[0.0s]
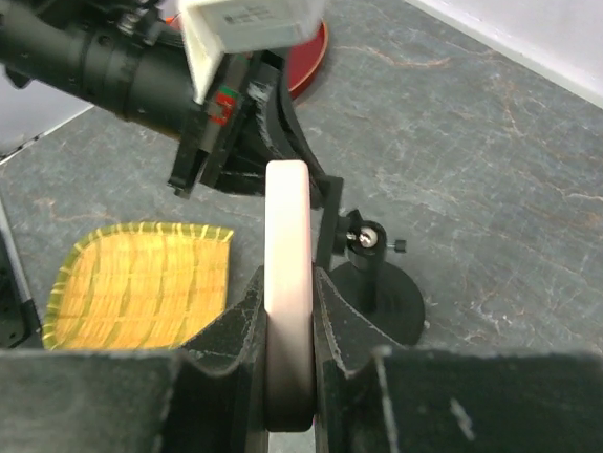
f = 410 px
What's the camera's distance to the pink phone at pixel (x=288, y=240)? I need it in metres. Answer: 0.111 m
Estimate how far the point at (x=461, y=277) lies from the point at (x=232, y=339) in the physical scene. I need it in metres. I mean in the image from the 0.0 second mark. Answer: 0.388 m
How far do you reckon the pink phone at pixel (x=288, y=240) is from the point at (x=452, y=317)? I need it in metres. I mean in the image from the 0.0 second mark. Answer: 0.346 m
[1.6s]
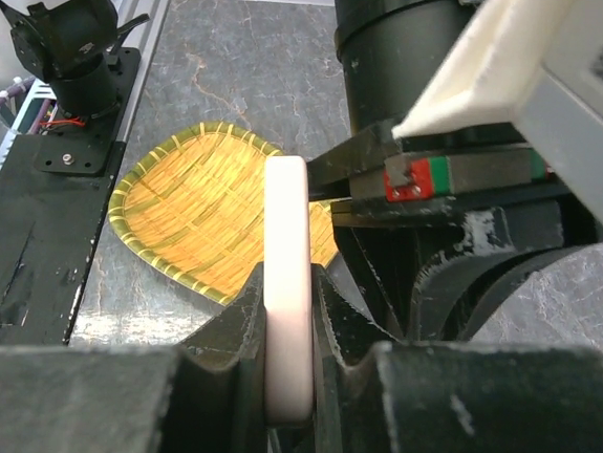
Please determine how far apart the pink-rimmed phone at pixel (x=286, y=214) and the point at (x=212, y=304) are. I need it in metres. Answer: 0.278 m
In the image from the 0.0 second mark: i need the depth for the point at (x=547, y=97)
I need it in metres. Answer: 0.521 m
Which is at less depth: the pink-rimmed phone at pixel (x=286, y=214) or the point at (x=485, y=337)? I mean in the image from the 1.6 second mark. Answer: The pink-rimmed phone at pixel (x=286, y=214)
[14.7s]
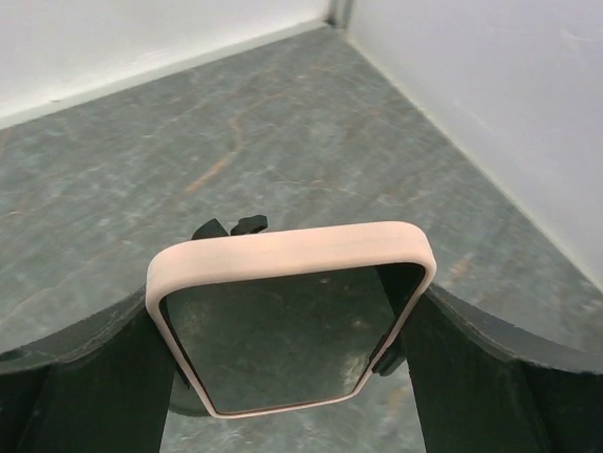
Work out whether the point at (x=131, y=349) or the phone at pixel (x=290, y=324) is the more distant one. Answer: The phone at pixel (x=290, y=324)
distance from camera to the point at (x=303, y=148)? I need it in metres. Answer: 0.448 m
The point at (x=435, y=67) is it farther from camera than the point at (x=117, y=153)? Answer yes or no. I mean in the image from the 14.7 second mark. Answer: Yes
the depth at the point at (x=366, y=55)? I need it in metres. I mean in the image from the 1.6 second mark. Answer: 0.120 m
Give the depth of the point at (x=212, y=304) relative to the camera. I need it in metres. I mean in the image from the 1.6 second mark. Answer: 0.367 m
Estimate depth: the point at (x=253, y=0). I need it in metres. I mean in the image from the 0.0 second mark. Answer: 0.146 m
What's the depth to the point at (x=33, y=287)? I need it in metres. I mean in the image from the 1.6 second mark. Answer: 0.361 m
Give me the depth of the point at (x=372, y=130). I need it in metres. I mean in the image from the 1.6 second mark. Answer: 0.098 m
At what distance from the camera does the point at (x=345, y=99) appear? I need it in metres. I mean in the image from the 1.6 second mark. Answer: 0.508 m
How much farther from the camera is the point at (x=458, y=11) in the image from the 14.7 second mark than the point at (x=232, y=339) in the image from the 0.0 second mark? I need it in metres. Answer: 0.363 m
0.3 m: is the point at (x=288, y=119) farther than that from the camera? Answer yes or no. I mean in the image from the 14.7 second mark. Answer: Yes
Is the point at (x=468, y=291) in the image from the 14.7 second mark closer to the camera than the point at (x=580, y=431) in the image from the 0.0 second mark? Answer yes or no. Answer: No
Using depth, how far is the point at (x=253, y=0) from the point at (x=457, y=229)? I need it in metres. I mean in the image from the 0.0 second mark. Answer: 0.371 m
